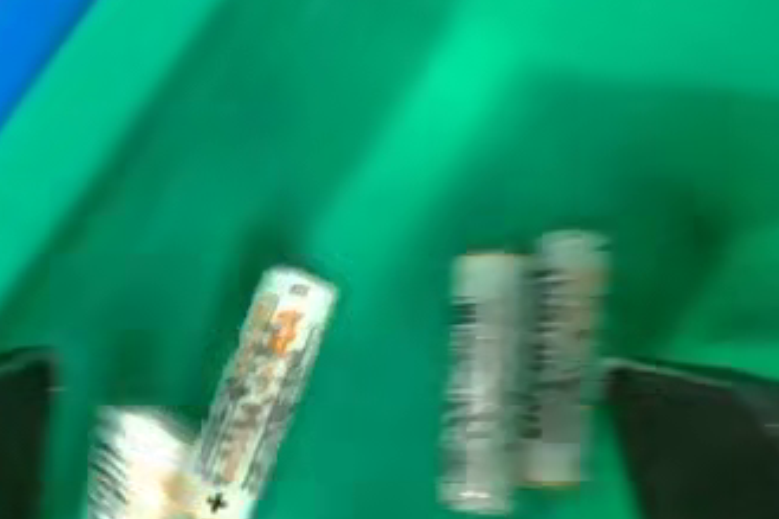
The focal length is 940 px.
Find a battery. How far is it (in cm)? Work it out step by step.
Position in the image: (264, 380)
Edge pixels: (218, 386), (293, 416)
Size in pixels = √((293 − 218)² + (416 − 386)²) = 81 px
Actual size ≈ 1.5 cm
Distance = focal length × actual size ÷ size in pixels = 940 × 1.5 ÷ 81 = 17.4 cm
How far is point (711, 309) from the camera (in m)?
0.17
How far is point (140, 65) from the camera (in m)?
0.10
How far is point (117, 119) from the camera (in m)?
0.10
